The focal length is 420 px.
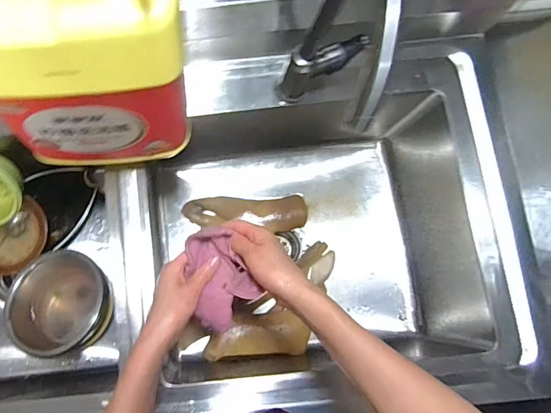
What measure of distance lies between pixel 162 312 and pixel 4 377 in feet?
1.68

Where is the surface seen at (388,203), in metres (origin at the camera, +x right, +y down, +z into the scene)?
(0.220, -0.002, 0.937)

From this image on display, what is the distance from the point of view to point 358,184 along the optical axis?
94.2 centimetres

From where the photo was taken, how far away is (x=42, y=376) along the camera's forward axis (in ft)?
2.44

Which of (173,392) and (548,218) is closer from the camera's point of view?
(173,392)

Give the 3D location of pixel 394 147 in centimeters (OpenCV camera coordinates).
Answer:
(22.8, -11.7, 93.7)

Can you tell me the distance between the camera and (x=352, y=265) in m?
0.92

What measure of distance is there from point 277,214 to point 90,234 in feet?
1.28

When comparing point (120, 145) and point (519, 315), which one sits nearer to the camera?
point (120, 145)

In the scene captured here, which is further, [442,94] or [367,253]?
[367,253]

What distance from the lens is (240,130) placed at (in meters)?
0.92

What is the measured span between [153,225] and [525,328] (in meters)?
0.64

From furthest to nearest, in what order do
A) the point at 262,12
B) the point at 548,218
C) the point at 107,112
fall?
the point at 548,218
the point at 262,12
the point at 107,112

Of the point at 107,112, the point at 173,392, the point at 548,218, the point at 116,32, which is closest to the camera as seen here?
the point at 116,32

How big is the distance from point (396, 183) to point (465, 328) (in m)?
0.31

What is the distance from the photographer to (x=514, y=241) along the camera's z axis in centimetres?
71.2

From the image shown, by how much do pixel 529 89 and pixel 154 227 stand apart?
0.70m

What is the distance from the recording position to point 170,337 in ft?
1.51

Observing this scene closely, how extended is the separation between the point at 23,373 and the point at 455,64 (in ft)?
3.09

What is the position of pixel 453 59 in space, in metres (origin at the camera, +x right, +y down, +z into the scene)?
(0.273, -0.233, 0.763)

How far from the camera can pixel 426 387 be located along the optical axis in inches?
16.02

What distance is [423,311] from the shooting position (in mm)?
884

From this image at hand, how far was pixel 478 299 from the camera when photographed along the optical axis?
0.72m
